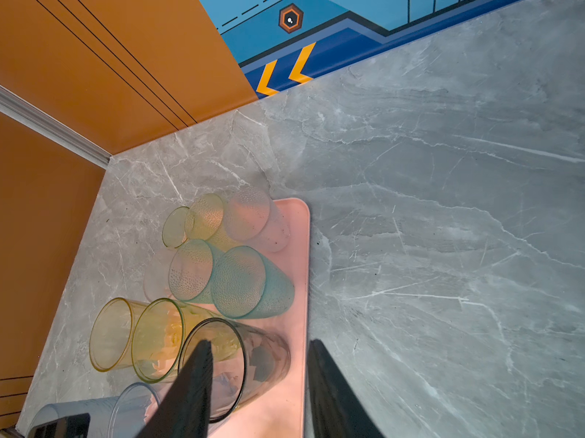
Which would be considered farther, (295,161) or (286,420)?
(295,161)

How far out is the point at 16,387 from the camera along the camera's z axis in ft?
1.787

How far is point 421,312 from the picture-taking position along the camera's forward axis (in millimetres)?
318

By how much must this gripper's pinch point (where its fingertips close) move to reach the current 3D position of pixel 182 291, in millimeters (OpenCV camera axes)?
(-134, 40, 216)

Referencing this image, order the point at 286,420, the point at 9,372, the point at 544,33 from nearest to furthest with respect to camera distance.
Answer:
the point at 286,420
the point at 544,33
the point at 9,372

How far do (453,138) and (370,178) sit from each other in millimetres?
118

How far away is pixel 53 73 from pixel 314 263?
73.1 centimetres

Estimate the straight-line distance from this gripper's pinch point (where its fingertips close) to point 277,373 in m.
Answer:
0.252

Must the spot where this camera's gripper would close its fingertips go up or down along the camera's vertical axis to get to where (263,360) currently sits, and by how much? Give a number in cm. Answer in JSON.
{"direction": "down", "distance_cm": 9.2}

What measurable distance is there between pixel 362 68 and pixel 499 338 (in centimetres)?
44.1

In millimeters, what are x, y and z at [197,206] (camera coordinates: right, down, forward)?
(-153, -20, 379)

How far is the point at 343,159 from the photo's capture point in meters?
0.430

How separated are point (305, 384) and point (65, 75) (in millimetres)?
794

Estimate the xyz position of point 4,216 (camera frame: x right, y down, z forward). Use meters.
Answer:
(-0.737, -0.005, 0.546)

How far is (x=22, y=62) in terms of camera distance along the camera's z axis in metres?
0.491

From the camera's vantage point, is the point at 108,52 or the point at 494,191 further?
the point at 108,52

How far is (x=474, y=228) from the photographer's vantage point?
329mm

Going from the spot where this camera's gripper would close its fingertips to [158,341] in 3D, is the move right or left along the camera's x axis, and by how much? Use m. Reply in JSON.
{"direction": "left", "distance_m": 0.156}

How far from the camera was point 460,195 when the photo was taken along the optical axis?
347mm

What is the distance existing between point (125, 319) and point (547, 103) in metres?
0.610

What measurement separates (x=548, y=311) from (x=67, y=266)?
3.271ft

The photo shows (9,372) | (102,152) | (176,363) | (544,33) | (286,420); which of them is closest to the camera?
(176,363)

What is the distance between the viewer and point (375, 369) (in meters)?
0.314

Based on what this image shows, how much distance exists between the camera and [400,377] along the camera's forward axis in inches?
11.95

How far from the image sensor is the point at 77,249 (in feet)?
2.254

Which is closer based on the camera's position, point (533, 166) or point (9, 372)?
point (533, 166)

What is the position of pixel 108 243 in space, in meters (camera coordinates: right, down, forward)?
(-0.493, 0.061, 0.603)
